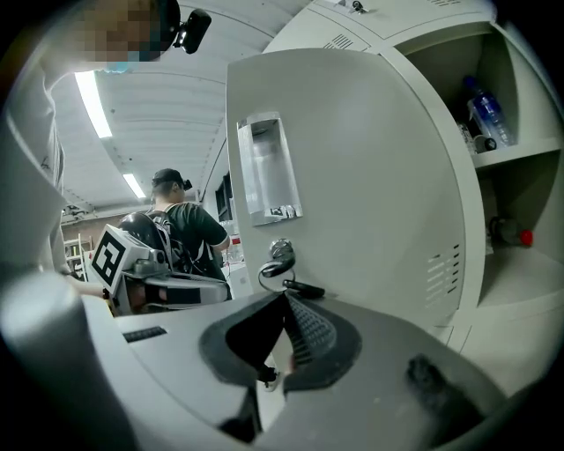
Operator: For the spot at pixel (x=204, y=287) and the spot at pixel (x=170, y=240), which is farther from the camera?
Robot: The spot at pixel (x=170, y=240).
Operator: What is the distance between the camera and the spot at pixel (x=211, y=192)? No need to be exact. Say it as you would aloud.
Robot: Three hundred sixty-nine centimetres.
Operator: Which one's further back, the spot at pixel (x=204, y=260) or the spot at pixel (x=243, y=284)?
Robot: The spot at pixel (x=243, y=284).
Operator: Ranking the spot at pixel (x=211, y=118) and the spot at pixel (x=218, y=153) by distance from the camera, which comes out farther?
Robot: The spot at pixel (x=218, y=153).
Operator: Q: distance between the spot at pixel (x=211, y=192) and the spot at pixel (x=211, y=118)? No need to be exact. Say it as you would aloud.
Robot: Two hundred forty-two centimetres.
